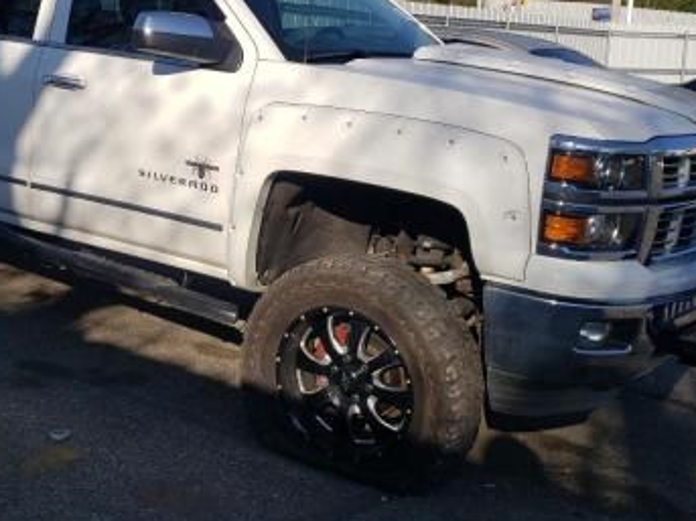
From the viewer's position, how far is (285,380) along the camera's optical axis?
15.2 ft

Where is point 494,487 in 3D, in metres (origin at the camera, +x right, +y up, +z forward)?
(0.56, -0.88, 4.73)

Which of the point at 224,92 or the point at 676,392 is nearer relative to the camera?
the point at 224,92

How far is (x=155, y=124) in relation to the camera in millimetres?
4931

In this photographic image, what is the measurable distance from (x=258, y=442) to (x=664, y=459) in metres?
1.75

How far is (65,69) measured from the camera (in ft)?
17.2

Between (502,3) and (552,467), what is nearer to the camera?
(552,467)

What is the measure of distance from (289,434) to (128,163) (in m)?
1.36

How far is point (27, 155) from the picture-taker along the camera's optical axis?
542cm

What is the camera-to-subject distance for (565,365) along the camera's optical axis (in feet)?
13.5

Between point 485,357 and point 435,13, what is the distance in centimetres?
2426

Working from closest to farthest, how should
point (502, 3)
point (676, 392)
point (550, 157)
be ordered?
point (550, 157)
point (676, 392)
point (502, 3)

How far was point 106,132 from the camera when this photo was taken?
5097 mm

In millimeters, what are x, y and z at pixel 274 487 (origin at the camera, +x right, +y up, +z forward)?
(-276, -848, 4476)

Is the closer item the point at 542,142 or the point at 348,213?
the point at 542,142

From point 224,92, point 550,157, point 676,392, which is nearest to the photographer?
point 550,157

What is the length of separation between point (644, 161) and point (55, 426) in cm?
258

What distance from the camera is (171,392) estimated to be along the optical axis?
547 cm

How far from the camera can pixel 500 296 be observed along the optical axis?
13.6 ft

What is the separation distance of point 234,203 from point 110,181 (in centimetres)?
72

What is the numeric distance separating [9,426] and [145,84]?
1554mm

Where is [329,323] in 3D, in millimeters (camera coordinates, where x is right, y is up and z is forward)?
(-71, -237, 4513)

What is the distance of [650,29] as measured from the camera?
27.2 meters
